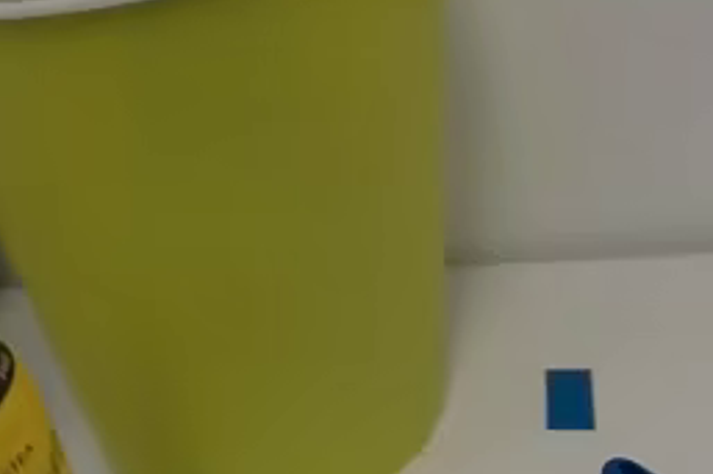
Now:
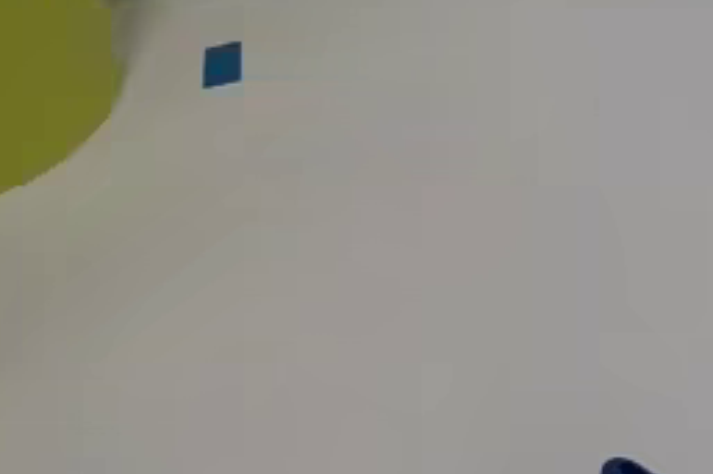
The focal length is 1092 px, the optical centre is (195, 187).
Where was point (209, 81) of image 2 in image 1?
[553, 422]
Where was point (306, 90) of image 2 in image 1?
[680, 466]
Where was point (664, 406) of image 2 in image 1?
out of view
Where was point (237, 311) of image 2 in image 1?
out of view
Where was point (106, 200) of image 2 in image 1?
out of view
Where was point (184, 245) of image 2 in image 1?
out of view
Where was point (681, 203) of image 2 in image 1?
out of view
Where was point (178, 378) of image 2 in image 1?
out of view
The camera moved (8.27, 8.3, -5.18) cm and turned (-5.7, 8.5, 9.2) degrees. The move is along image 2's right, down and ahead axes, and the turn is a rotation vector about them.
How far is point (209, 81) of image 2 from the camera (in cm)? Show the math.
Same point in image 1: (553, 422)
Lens distortion: small
Without the rotation = (553, 422) rotated by (5.7, -8.5, -9.2) degrees = (400, 260)
Parallax in x = 400 - 209 = 191 px
Pixels from centre = 400 - 195 = 205 px
Depth = (focal length * move right - pixels from centre * move ahead) / parallax = (1092 * 8.27 - 205 * (-5.18)) / 191 = (9030.84 - (-1061.9)) / 191 = 10092.74 / 191 = 52.8 cm
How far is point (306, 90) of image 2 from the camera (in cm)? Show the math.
Same point in image 1: (680, 466)
Lens distortion: small
Without the rotation = (680, 466) rotated by (5.7, -8.5, -9.2) degrees = (518, 279)
Parallax in x = 518 - 306 = 212 px
Pixels from centre = 518 - 195 = 323 px
Depth = (focal length * move right - pixels from centre * move ahead) / parallax = (1092 * 8.27 - 323 * (-5.18)) / 212 = (9030.84 - (-1673.14)) / 212 = 10703.98 / 212 = 50.5 cm
